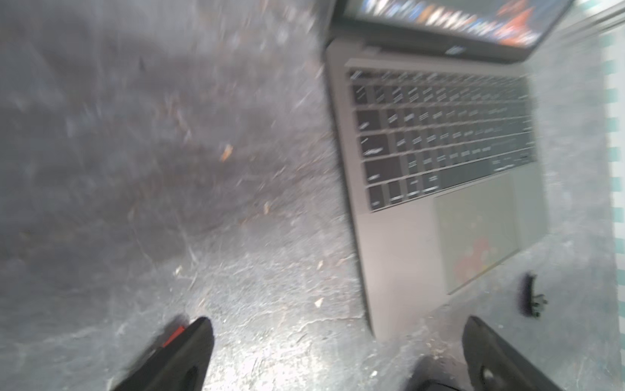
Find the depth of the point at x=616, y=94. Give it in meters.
approx. 0.480m
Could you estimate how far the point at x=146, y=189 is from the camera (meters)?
approx. 0.139m
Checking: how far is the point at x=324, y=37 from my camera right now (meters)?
approx. 0.184m
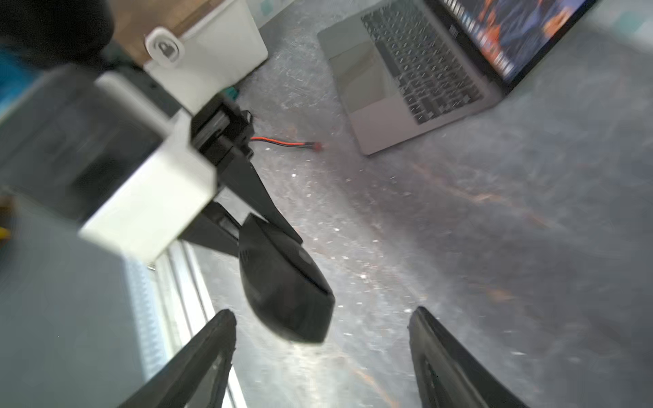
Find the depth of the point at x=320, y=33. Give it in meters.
approx. 0.500m
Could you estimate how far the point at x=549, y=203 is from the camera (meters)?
approx. 0.287m
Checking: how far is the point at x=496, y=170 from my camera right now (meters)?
approx. 0.316m
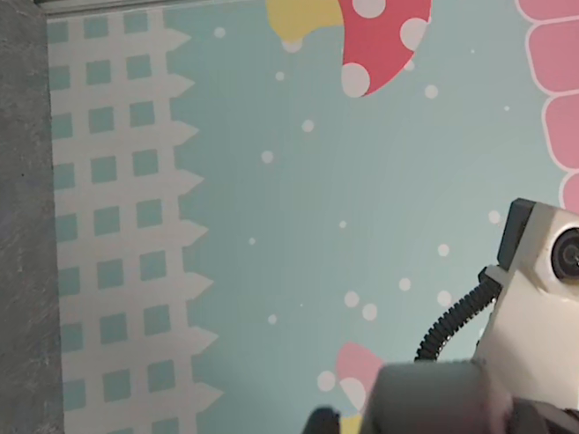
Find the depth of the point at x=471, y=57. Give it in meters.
approx. 0.786m
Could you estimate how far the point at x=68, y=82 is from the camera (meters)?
approx. 0.828m
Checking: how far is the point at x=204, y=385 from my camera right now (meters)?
approx. 0.787m
